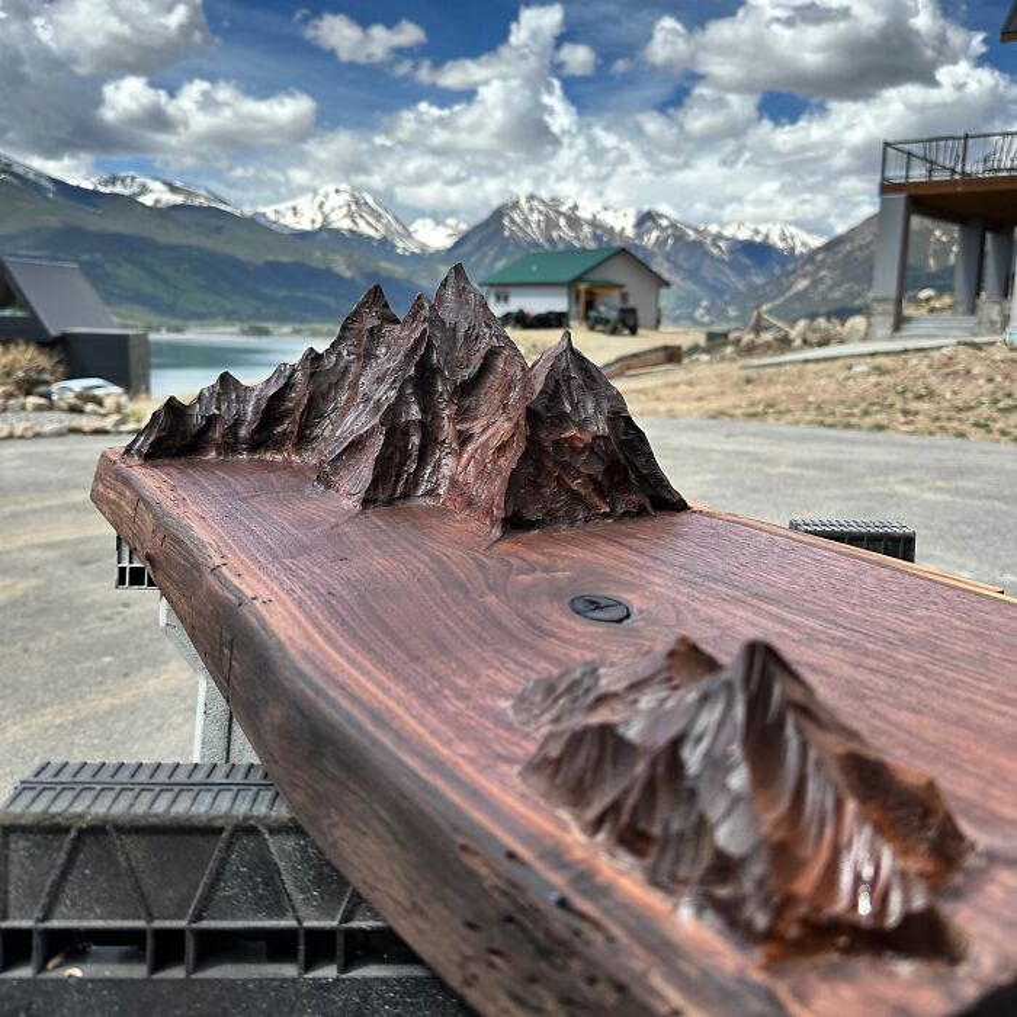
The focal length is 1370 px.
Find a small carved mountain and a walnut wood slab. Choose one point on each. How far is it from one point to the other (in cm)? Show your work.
Small carved mountain: pixel (435, 419), depth ≈ 77.6 cm
Walnut wood slab: pixel (500, 722), depth ≈ 67.4 cm
Offset in the image plane ≈ 16.1 cm
Depth offset = 77.6 - 67.4 = 10.2 cm
Total distance = √(offset in the image plane² + depth offset²) = √(16.1² + 10.2²) = 19.1 cm
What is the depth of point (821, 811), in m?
0.646
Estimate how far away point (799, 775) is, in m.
0.647
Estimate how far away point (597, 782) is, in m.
0.656
